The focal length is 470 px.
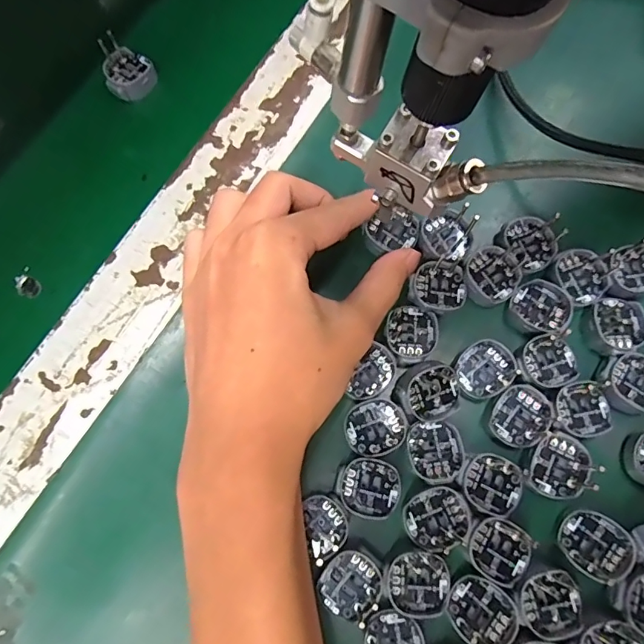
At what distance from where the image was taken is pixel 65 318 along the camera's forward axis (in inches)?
9.32

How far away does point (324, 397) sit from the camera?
18.6 centimetres

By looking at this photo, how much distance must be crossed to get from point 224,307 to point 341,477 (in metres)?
0.092

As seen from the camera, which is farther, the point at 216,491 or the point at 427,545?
the point at 427,545

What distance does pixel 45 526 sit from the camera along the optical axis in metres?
0.204

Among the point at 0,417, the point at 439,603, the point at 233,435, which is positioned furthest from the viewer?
the point at 0,417

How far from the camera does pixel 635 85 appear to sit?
0.834ft

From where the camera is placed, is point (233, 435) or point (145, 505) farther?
point (145, 505)

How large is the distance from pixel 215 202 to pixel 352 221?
0.067 meters

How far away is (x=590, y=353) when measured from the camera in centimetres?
23.1

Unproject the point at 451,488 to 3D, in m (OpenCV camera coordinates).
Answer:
(0.057, 0.074, 0.206)

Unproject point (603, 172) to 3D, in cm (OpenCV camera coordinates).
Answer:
(7.9, -4.2, 13.1)

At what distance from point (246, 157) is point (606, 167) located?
0.185 metres

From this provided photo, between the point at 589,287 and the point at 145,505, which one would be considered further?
the point at 589,287

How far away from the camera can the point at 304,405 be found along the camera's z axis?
180mm

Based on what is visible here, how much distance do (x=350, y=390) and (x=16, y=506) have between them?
0.162 m

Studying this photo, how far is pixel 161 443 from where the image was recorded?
21.8 cm

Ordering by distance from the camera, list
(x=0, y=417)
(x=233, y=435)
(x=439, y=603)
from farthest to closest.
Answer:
1. (x=0, y=417)
2. (x=439, y=603)
3. (x=233, y=435)

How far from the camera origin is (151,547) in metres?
0.208

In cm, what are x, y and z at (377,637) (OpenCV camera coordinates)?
(2.3, 13.0, 19.2)

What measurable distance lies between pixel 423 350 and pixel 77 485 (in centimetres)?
17.0

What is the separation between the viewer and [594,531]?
0.658 ft
